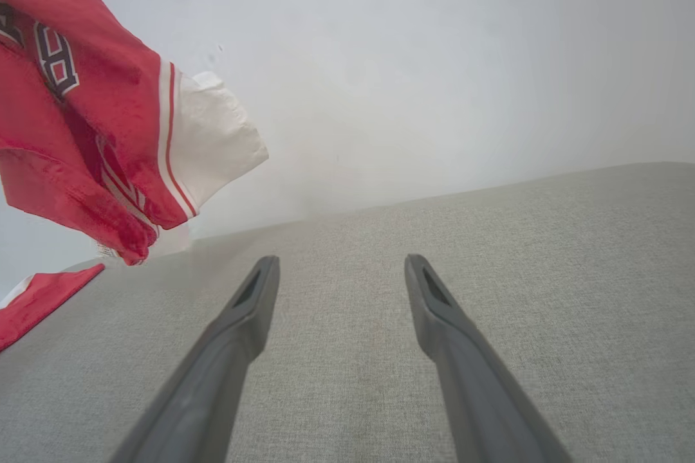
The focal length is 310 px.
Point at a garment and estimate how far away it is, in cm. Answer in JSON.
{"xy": [117, 137], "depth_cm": 24.9}
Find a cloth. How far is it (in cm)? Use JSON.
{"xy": [42, 291], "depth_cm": 40.7}
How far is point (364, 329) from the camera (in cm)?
23.6
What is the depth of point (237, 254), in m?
0.39
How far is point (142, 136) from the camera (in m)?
0.26
